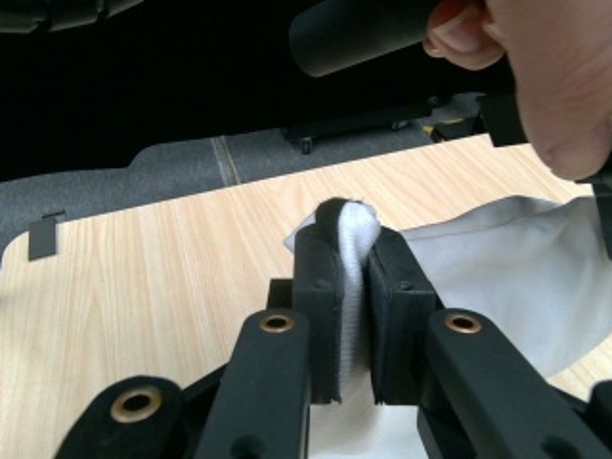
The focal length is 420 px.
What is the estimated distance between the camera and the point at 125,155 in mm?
1240

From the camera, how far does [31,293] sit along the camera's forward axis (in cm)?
30.5

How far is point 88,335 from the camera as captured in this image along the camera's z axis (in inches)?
11.13

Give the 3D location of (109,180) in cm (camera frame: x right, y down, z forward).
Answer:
(-65.6, -16.4, 138.7)

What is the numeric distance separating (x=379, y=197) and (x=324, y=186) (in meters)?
0.05

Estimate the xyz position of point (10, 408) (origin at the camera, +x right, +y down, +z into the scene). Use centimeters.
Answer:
(-17.8, 10.8, 24.9)

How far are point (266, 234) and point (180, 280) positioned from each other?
0.08 metres

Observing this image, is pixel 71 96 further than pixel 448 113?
No

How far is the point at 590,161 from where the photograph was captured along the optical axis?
8.8 cm

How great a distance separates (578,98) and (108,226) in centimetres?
35.2

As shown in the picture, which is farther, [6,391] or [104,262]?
[104,262]

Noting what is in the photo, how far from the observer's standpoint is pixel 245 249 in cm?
34.0

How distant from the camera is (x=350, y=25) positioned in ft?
0.42

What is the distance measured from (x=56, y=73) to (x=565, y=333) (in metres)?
1.20

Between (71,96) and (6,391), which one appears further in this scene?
(71,96)

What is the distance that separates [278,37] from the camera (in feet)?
3.84

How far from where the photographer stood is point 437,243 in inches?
6.50

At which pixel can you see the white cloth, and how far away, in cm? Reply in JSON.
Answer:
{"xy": [513, 259], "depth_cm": 16.1}
